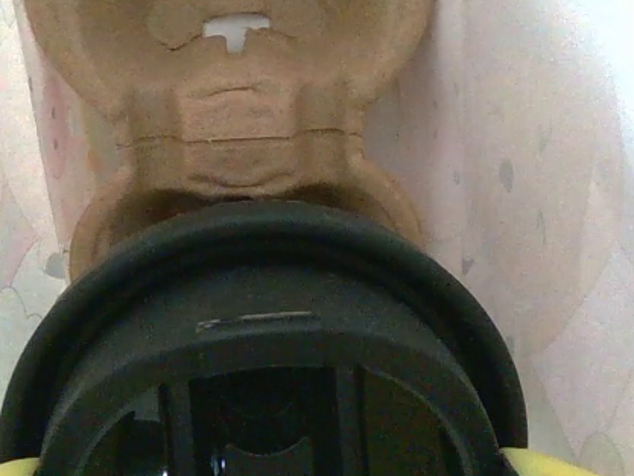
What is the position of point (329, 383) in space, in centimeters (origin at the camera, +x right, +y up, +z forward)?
(0.1, -1.9, 7.9)

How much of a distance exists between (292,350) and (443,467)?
0.03 meters

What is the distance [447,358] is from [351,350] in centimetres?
1.6

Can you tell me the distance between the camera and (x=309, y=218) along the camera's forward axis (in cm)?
8.8

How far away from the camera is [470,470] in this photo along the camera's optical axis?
8.2 centimetres

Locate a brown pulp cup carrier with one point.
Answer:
(227, 57)

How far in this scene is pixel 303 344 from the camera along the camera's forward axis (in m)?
0.07

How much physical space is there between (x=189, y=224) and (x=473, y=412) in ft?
0.15

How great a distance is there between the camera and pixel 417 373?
2.99 inches

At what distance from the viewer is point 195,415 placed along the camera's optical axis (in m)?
0.08

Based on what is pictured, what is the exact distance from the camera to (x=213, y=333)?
0.07 m

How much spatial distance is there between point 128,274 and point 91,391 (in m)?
0.02

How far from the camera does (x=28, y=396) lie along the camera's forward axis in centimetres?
8.6

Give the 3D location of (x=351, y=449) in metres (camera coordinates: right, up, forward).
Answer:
(0.005, -0.029, 0.080)

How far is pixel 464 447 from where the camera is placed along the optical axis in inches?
3.18

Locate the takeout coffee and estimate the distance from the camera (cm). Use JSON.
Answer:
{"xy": [265, 469], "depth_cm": 8.0}
